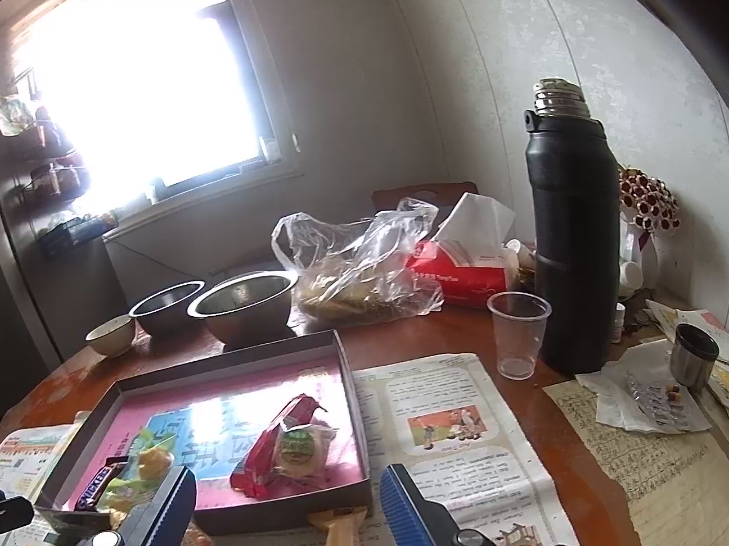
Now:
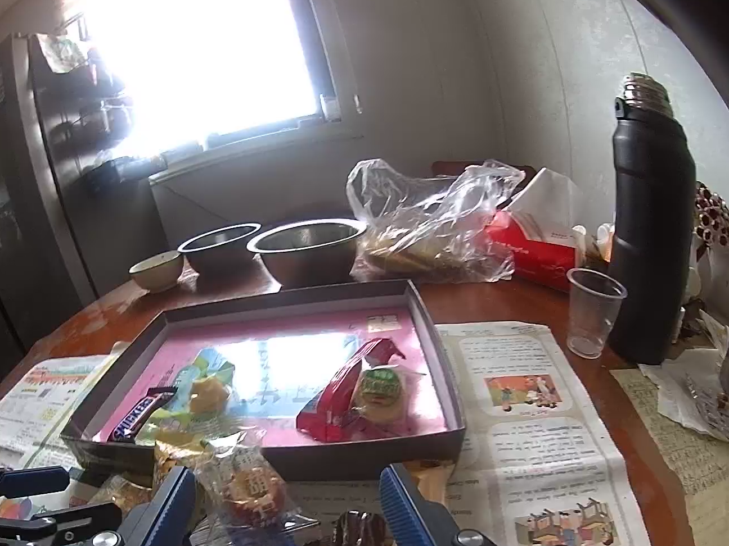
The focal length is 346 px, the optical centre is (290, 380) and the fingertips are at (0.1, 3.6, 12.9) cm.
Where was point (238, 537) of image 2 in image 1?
out of view
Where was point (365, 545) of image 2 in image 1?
out of view
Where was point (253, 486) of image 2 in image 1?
[184, 545]
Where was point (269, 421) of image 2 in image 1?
[208, 482]
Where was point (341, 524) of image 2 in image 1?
out of view
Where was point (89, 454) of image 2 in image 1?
[60, 521]
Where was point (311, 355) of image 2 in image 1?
[247, 414]
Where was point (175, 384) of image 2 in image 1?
[129, 453]
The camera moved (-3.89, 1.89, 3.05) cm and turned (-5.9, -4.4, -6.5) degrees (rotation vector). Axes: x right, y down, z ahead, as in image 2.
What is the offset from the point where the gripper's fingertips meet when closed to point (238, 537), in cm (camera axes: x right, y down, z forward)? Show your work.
In image 1: out of view, so can't triangulate
Depth: about 15.7 cm
Right of the camera: about -2.6 cm
Down from the camera: about 7.8 cm
Offset = (right, down, depth) - fingertips = (-2.6, 7.8, 15.7) - (0.1, 3.6, 12.9) = (-2.7, 4.2, 2.8) cm
Between the fingers? no
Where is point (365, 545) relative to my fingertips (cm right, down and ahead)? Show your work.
In image 1: out of view, so can't triangulate
Depth: about 15.1 cm
Right of the camera: about 3.6 cm
Down from the camera: about 8.0 cm
Offset = (right, down, depth) - fingertips = (3.6, 8.0, 15.1) - (0.1, 3.6, 12.9) = (3.5, 4.4, 2.2) cm
Between the fingers? no
